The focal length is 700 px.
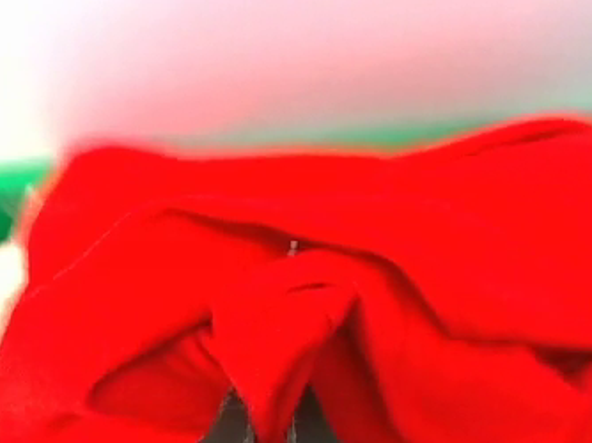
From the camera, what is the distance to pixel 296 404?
0.115m

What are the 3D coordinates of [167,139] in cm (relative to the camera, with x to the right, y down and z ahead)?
(-5.7, -3.6, 31.4)

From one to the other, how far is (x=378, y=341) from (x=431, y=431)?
0.020 m

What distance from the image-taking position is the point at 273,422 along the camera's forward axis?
11.1 cm

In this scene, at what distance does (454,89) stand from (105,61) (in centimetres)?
14.3

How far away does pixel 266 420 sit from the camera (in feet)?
0.362

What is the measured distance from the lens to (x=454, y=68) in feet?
0.945

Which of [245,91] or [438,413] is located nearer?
[438,413]

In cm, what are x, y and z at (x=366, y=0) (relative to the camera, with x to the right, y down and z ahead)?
(2.4, -7.4, 24.6)

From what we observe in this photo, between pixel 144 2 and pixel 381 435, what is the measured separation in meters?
0.168

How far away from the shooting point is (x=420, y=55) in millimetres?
278

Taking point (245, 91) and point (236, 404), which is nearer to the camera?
point (236, 404)

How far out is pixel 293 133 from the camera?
1.055ft

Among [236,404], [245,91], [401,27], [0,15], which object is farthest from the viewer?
[245,91]

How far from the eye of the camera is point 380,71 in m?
0.285

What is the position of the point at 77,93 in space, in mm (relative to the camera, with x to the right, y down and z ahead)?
(-85, -49, 276)

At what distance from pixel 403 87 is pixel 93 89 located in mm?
125

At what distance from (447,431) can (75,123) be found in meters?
0.222

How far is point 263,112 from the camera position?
0.303m

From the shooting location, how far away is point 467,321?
12.9cm

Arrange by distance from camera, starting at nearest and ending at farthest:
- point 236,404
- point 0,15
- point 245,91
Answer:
point 236,404 < point 0,15 < point 245,91

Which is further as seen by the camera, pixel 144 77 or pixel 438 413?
pixel 144 77

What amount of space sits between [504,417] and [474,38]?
0.179m
